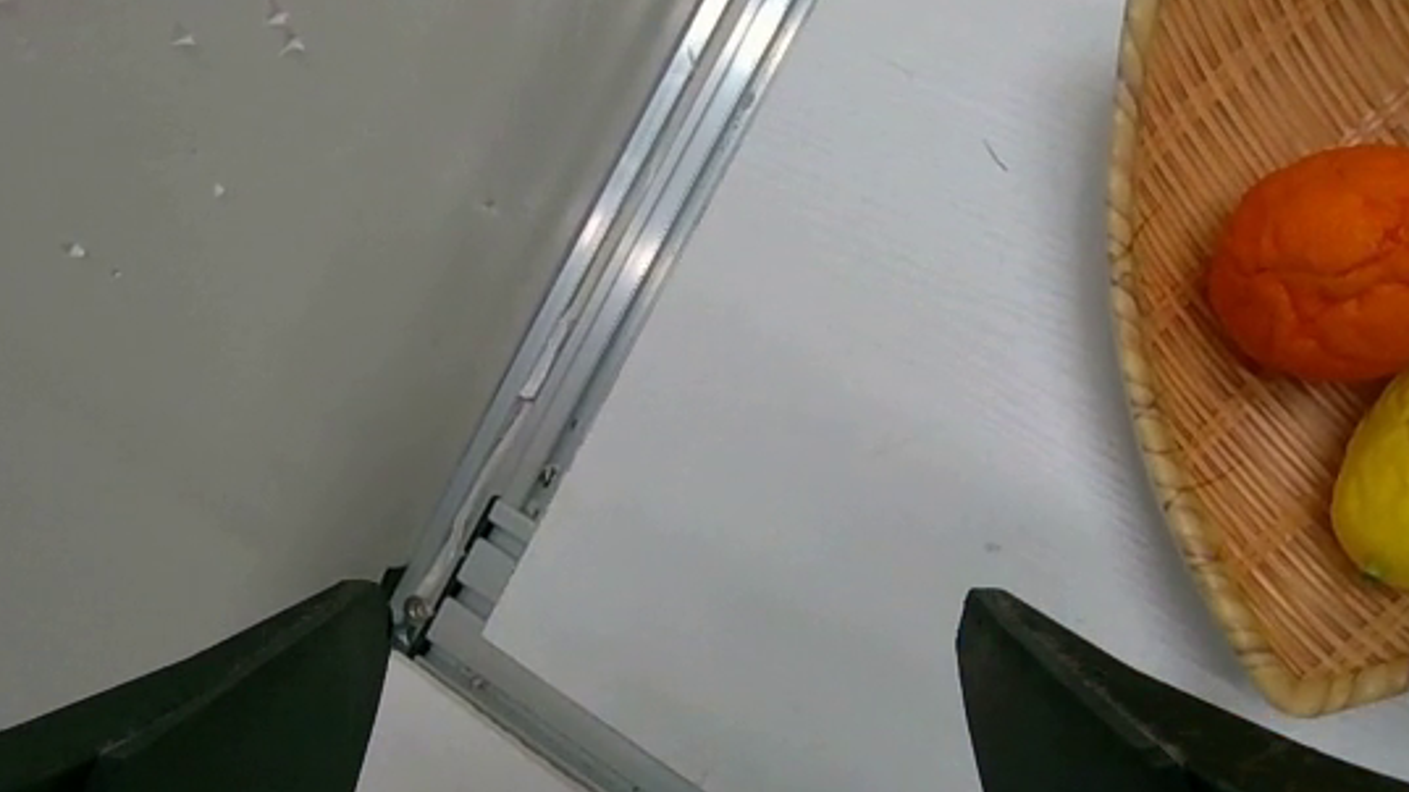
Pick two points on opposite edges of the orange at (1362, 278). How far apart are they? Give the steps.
True size: about 6.4 cm
Opposite edges: (1302, 157), (1407, 368)
Apparent size = sqrt((1407 - 1302)^2 + (368 - 157)^2) = 236 px
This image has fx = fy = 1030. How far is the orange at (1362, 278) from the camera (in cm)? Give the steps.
Distance from the camera = focal length * true size / apparent size = 1030 * 6.4 / 236 = 27.9 cm
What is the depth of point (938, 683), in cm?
36.2
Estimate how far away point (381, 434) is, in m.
0.409
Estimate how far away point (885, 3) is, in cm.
37.3
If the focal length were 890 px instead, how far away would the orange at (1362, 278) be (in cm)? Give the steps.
Distance from the camera = focal length * true size / apparent size = 890 * 6.4 / 236 = 24.1 cm
